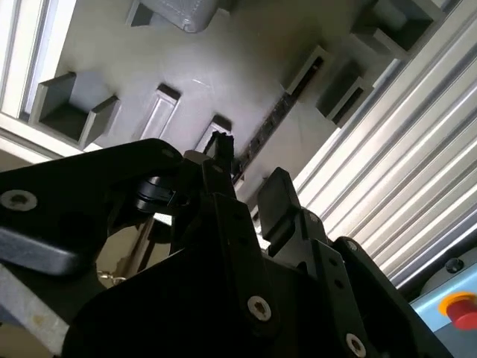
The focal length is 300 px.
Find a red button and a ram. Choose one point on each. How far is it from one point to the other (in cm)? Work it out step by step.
Red button: at (461, 307), depth ≈ 27.7 cm
Ram: at (272, 123), depth ≈ 22.9 cm
Offset across the image ≈ 24.9 cm
Depth offset = 27.7 - 22.9 = 4.8 cm
Total distance = √(offset across the image² + depth offset²) = √(24.9² + 4.8²) = 25.4 cm
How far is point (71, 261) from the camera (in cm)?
6.1
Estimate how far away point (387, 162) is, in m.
0.26
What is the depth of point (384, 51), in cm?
19.3
